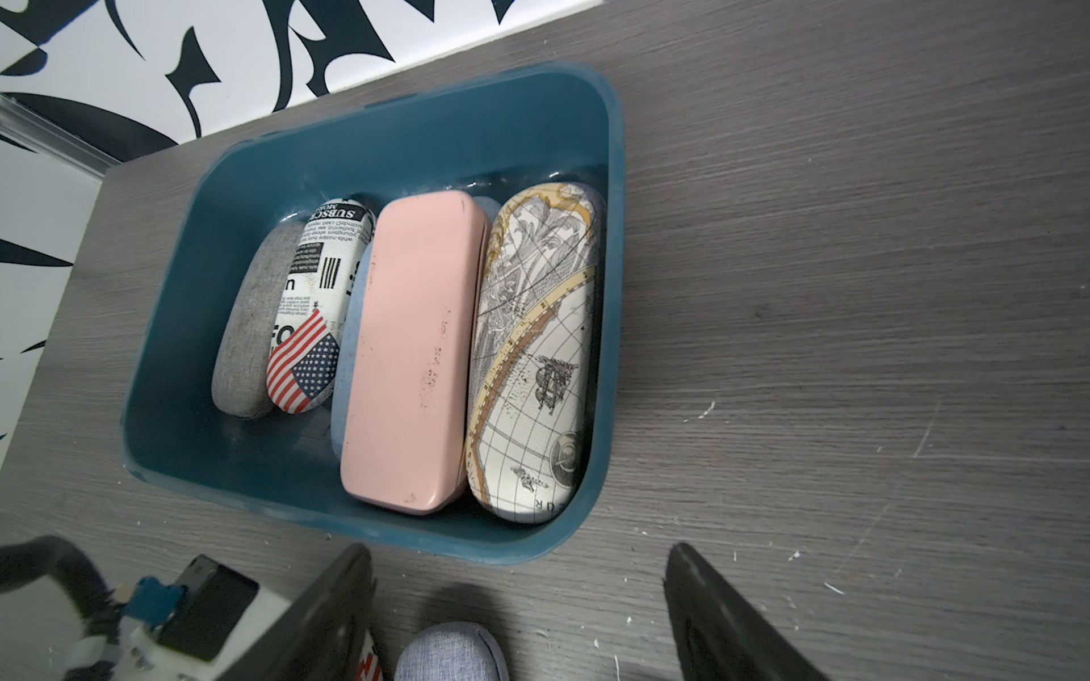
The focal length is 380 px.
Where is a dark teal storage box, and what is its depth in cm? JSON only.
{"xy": [520, 129], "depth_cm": 25.0}
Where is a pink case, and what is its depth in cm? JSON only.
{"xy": [403, 466], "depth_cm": 19.6}
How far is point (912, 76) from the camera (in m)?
0.221
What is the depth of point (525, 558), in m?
0.157
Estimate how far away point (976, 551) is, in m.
0.163
